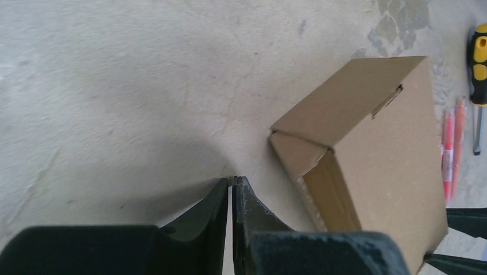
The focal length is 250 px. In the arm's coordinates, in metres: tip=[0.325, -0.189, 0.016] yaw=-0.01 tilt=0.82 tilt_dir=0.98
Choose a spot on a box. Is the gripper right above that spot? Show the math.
Box: at (354, 138)
Spot straight below the gripper: (230, 177)
Error right in the picture ≈ 0.042 m
Error up in the picture ≈ 0.029 m
Picture right, in the arm's axes = (cos(yaw), sin(yaw)) = (cos(-0.01), sin(-0.01)) = (1.000, -0.010)
Picture up, in the arm's axes = (-sin(yaw), cos(yaw)) = (0.010, 1.000)
Move = error right × picture right + error up × picture up = 0.042 × (1.000, -0.010) + 0.029 × (0.010, 1.000) = (0.042, 0.029) m
New position = tip + move = (0.325, -0.189) + (0.042, 0.029) = (0.367, -0.160) m
Length of the move = √(0.042² + 0.029²) = 0.051 m
Lined up (within 0.02 m)? 0.051 ≥ 0.02, so no
